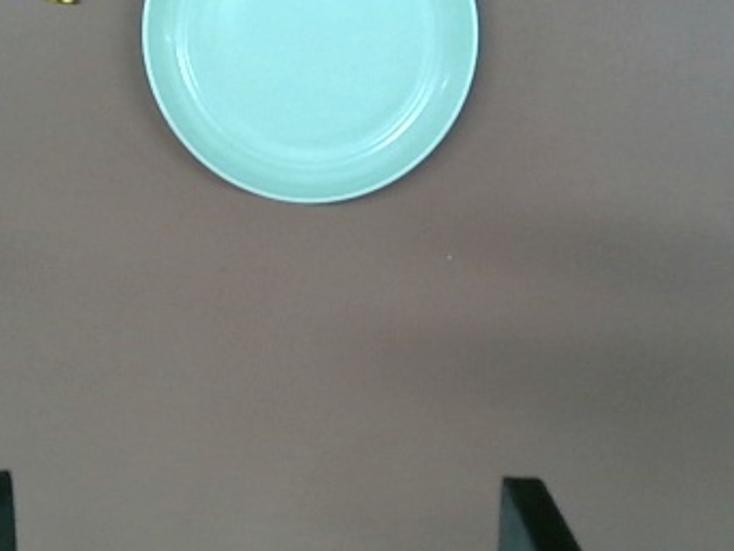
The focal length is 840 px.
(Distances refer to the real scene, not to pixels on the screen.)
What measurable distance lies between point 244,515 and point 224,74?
1.038ft

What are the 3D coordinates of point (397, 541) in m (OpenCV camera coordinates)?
(0.021, 0.191, 0.625)

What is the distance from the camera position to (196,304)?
1.835 ft

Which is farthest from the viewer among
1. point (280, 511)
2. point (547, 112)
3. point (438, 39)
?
point (280, 511)

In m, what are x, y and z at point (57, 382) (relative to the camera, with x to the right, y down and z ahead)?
(-0.215, 0.073, 0.573)

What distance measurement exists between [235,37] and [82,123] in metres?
0.12

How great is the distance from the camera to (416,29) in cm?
49.6

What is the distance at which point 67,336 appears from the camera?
1.847 ft

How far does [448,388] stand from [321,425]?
9.2 centimetres

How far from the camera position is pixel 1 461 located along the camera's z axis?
0.59 metres

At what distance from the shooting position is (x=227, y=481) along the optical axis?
1.982 feet

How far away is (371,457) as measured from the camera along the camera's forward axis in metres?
0.60

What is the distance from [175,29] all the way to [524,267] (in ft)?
0.89

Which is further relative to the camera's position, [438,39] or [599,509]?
[599,509]

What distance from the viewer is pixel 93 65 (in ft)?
1.66

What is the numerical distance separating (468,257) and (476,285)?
0.067ft

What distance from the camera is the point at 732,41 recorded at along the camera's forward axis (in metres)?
0.52

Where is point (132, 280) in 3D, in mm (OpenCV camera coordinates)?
(-157, 3, 552)

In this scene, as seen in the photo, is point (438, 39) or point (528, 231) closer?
point (438, 39)

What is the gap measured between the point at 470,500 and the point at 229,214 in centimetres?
26.9

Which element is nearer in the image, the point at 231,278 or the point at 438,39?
the point at 438,39

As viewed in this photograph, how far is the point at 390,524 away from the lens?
2.035 feet

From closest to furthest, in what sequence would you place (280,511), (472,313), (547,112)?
(547,112), (472,313), (280,511)
